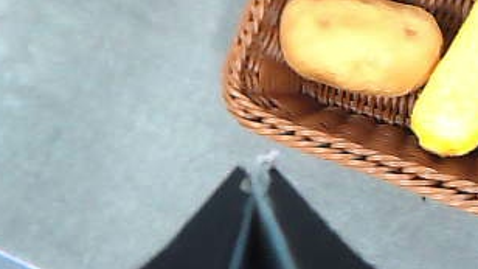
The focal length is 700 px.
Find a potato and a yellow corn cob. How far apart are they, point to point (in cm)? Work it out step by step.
Potato: pixel (356, 41), depth ≈ 37.7 cm
Yellow corn cob: pixel (460, 103), depth ≈ 36.4 cm
Gap across the image ≈ 6.2 cm
Depth gap = 37.7 − 36.4 = 1.3 cm
Total distance = √(gap across the image² + depth gap²) = √(6.2² + 1.3²) = 6.3 cm
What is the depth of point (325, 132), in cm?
37.3
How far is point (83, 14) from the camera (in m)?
0.520
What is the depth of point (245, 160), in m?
0.449
